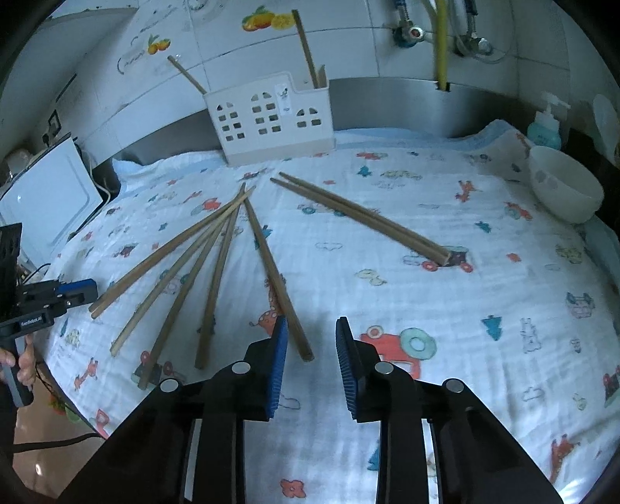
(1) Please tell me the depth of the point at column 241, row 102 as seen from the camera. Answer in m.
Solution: 0.286
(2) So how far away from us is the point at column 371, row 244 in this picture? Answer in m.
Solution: 0.191
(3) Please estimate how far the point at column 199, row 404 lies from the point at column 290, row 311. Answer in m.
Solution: 0.100
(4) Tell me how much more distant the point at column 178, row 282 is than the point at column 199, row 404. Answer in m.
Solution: 0.139
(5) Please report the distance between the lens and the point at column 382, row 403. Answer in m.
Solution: 0.063
